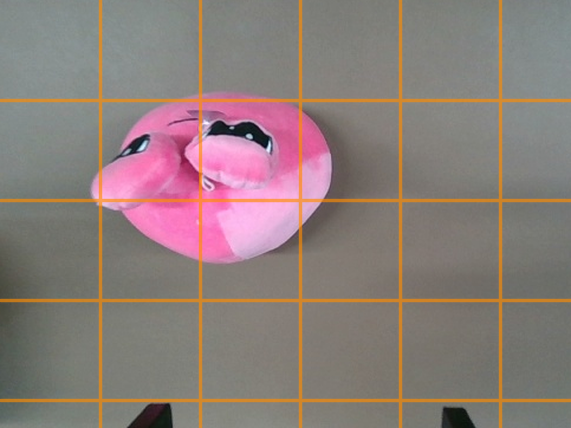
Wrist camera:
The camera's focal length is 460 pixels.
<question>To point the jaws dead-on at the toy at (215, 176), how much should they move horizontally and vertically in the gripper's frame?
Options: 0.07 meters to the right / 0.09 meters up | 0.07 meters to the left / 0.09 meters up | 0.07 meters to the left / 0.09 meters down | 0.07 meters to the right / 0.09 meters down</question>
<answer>0.07 meters to the left / 0.09 meters up</answer>
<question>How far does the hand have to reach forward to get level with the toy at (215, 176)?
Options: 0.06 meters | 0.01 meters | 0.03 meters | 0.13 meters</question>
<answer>0.13 meters</answer>
